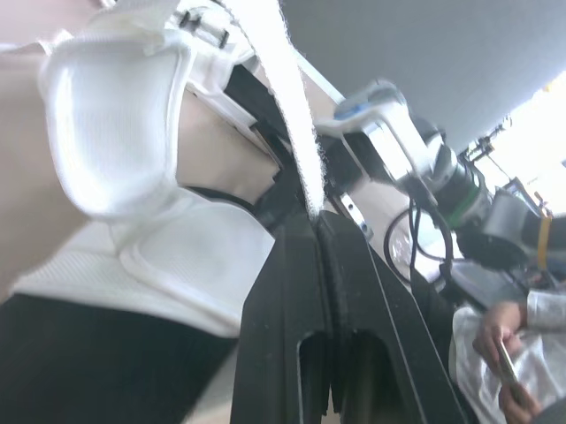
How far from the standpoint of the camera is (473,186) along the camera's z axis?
0.326 metres

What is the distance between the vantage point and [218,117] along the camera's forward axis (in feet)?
1.129

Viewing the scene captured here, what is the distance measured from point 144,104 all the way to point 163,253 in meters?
0.061

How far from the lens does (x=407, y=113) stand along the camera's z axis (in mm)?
199

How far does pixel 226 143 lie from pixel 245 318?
28.2 cm

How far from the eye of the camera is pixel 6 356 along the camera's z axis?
0.116 metres

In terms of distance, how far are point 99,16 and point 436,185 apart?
0.283 metres

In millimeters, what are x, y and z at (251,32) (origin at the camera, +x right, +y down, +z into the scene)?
(-6, -33, 64)

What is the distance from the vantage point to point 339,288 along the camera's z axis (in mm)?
63

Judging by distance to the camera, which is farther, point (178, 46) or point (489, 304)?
point (489, 304)

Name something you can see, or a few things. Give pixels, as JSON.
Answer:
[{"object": "strap", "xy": [285, 98]}]

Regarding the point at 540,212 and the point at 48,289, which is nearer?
the point at 48,289

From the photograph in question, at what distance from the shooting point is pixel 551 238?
32.6 cm

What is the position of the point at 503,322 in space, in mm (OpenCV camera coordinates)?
(567, 294, 898)

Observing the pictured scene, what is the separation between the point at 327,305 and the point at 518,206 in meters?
0.360

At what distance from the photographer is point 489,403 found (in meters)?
0.820

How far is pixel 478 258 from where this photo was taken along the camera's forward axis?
1.208ft

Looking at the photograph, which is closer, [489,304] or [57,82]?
[57,82]
